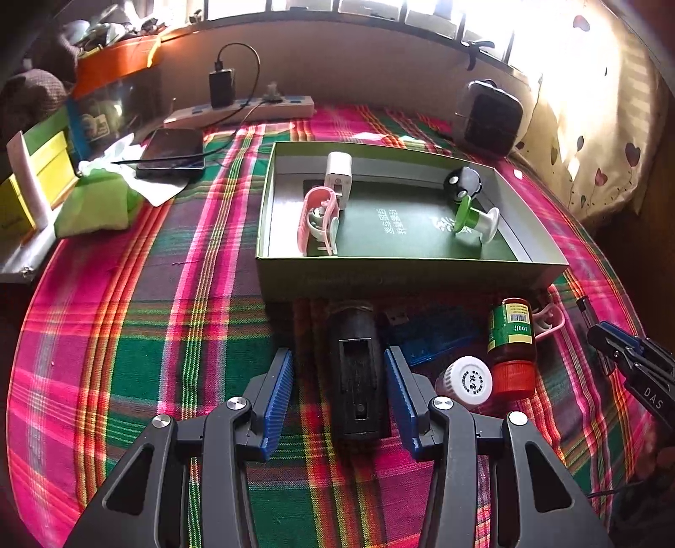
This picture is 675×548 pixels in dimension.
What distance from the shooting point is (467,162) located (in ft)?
0.762

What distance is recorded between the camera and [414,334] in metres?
0.129

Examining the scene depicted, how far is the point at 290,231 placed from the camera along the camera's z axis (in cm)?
17.9

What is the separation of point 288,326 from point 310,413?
0.160 ft

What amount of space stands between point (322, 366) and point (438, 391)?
62 mm

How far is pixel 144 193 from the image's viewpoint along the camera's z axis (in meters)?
0.154

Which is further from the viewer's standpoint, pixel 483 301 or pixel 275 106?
pixel 275 106

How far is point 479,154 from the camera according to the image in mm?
356

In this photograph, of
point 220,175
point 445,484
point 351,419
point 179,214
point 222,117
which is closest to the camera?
point 445,484

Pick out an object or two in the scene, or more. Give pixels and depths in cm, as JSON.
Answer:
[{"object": "green box", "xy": [405, 276], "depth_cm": 13.8}, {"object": "black flashlight", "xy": [357, 371], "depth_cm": 10.7}]

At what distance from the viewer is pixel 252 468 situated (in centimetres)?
9.2

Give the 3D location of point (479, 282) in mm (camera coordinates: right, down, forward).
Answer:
(94, -3, 153)

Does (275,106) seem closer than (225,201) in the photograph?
No

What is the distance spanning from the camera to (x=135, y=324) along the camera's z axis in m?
0.124

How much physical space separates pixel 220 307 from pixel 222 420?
85 mm

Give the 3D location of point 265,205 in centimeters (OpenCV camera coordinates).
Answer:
(-4.4, -5.0, 15.1)

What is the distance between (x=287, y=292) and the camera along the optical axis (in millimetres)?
138

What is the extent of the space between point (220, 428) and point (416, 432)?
59 millimetres
